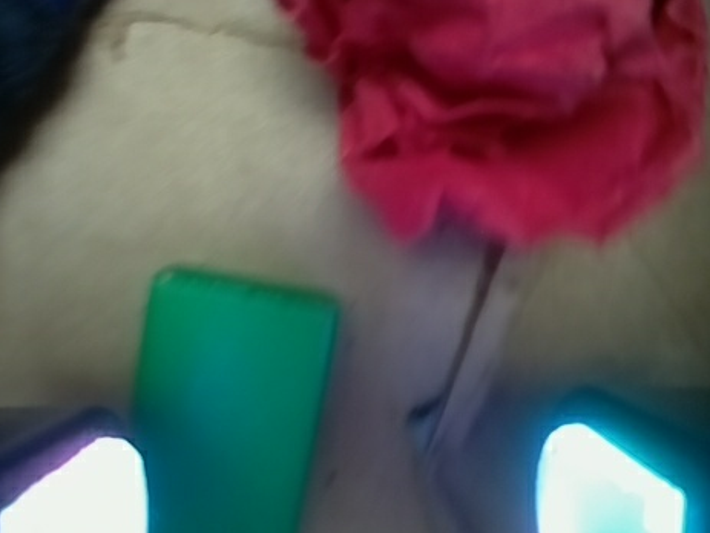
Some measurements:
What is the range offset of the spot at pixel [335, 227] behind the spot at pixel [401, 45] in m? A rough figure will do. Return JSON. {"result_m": 0.03}
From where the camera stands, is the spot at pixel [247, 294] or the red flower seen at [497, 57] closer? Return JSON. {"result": "red flower seen at [497, 57]"}
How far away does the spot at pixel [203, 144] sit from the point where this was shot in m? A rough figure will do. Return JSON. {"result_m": 0.09}
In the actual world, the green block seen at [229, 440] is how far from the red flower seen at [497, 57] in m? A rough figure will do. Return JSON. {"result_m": 0.07}
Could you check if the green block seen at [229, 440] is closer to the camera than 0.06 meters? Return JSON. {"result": false}
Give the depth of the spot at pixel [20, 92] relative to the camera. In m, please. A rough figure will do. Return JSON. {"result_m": 0.08}
